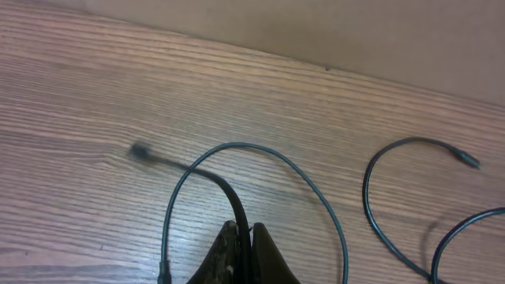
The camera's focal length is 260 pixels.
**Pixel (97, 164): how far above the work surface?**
0.0 centimeters

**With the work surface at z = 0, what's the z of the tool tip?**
14.4 centimeters

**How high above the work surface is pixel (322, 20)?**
5.6 centimeters

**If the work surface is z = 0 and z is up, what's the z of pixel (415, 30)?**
7.0 centimeters

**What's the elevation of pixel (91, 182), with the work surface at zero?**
0.0 centimeters

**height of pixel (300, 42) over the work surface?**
2.4 centimeters

